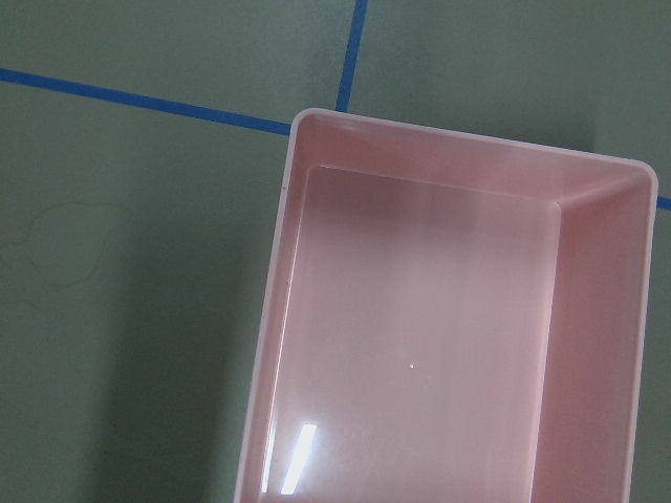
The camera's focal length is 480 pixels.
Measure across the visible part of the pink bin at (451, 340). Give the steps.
Actual size ≈ 24.4 cm
Edge pixels: (264, 304), (640, 360)
Size in pixels = √((640 - 264)² + (360 - 304)²) = 380 px
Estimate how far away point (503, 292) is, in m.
0.407
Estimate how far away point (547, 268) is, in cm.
41.1
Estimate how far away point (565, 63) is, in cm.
43.0
